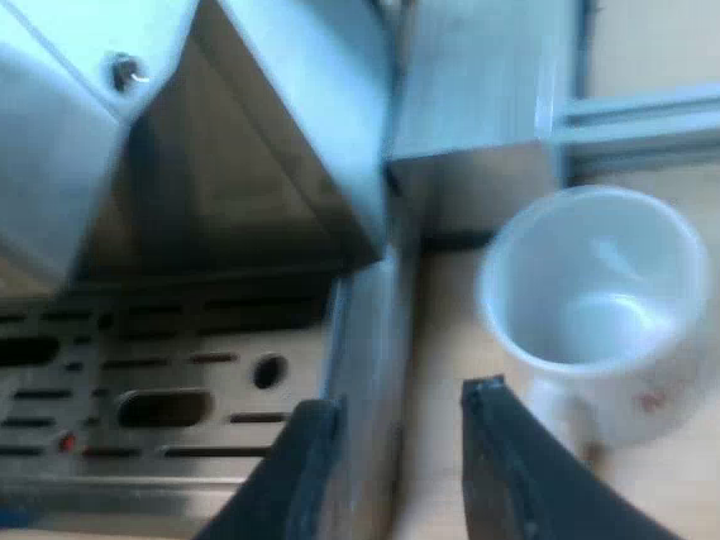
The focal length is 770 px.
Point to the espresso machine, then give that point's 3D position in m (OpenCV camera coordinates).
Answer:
[257, 106], at (-0.039, -0.063, 0.301)

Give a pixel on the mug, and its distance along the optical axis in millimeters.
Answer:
(594, 287), 353 millimeters

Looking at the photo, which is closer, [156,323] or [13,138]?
[13,138]

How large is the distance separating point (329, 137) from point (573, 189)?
6.28 inches

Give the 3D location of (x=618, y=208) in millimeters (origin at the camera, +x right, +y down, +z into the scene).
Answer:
(103, -25, 308)

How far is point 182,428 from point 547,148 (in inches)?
8.63

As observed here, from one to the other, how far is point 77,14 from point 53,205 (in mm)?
48

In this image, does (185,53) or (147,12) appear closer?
(147,12)

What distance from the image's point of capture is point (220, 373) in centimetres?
38.5

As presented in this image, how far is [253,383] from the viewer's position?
0.38 m

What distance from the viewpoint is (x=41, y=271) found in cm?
19.0

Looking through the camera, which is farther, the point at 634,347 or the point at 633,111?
the point at 633,111

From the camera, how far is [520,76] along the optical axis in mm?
374

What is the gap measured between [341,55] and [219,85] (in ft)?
0.24

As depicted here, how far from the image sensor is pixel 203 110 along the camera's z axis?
306 mm

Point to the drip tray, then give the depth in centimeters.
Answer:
[156, 386], 39.7 centimeters

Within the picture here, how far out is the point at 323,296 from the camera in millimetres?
385

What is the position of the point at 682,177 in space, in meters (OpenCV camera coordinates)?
(0.170, -0.049, 0.405)

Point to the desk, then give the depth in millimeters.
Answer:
(714,487), 327 millimeters

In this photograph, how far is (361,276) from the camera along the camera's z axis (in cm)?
38.6

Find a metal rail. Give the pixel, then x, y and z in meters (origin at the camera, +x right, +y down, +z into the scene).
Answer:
[662, 124], at (0.152, -0.073, 0.386)

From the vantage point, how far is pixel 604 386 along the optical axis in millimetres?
282
